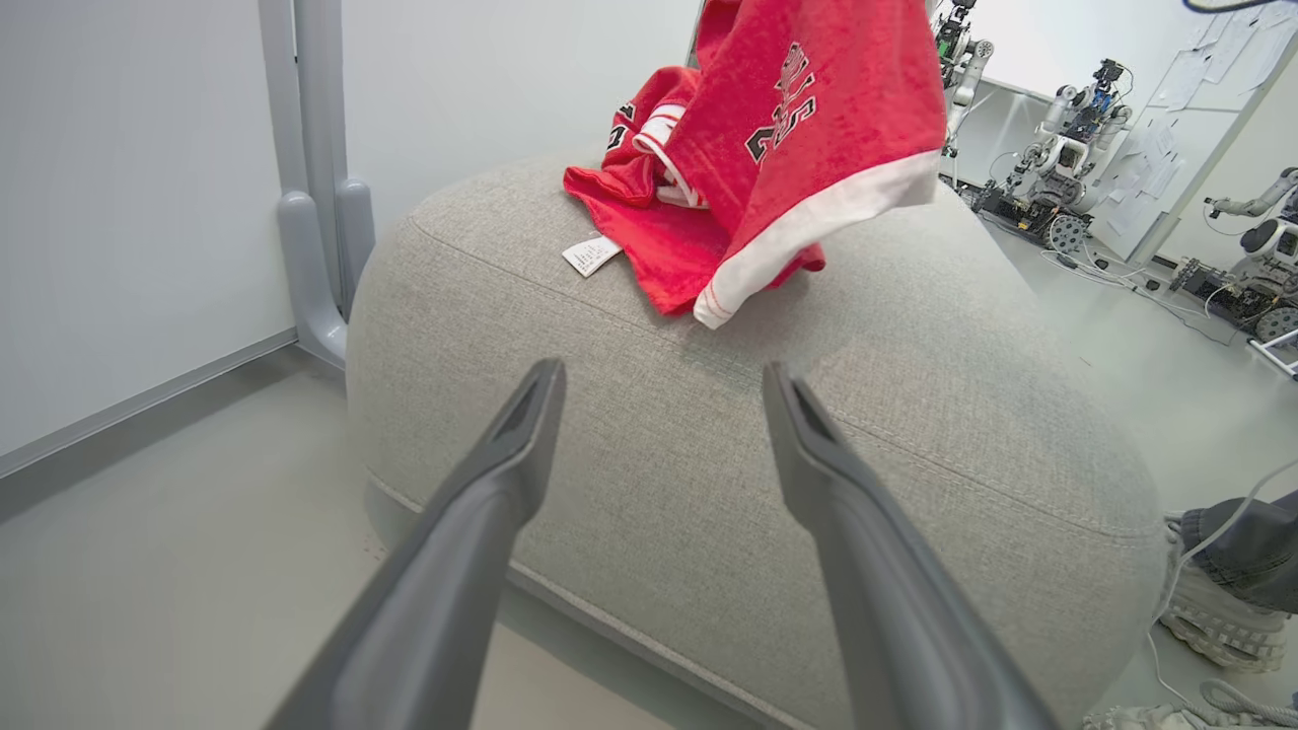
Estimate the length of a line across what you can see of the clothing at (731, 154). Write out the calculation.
Actual size: about 19.1 cm
Edges: (602, 233), (929, 33)
Apparent size = sqrt((929 - 602)^2 + (233 - 33)^2) = 383 px
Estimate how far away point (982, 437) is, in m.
0.258
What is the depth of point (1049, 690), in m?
0.249
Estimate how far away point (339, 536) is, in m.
0.455
